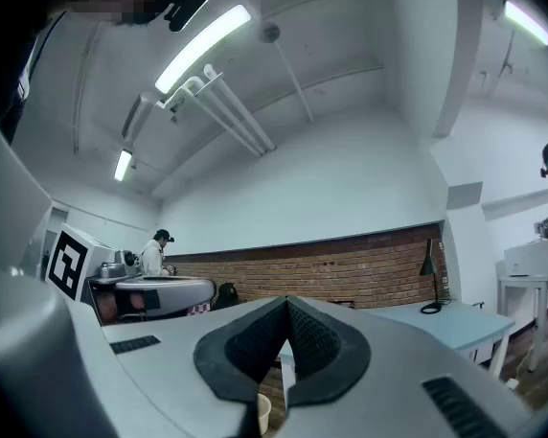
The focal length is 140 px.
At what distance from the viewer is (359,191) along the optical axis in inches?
47.89

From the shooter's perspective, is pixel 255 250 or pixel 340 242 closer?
pixel 340 242

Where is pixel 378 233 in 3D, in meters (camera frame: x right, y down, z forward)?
(0.971, 0.127, 1.138)

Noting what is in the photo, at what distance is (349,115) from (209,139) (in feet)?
7.071

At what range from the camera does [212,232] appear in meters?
2.163

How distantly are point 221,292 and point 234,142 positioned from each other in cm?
231.9

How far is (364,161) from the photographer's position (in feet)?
4.144

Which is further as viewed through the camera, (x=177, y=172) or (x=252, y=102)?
(x=177, y=172)

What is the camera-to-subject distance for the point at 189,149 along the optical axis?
246.4cm

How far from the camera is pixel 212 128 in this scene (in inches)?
82.58

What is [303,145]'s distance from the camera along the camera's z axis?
68.46 inches

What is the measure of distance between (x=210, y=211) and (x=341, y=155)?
82.95 inches

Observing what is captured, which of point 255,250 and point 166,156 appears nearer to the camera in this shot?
point 255,250

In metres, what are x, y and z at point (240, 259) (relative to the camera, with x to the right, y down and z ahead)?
(-0.450, 0.539, 1.891)

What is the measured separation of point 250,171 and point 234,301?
1741 mm

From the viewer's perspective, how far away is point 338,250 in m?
1.291

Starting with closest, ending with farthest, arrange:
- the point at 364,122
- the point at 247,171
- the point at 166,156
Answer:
the point at 364,122 < the point at 247,171 < the point at 166,156

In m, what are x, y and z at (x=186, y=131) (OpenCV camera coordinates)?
(-1.509, -1.485, 2.095)

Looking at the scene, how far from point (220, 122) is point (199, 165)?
1.490 meters

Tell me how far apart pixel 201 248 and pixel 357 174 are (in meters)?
2.390

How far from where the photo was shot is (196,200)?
273.1 centimetres

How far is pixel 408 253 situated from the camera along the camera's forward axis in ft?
3.092

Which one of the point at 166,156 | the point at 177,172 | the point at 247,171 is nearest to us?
the point at 247,171
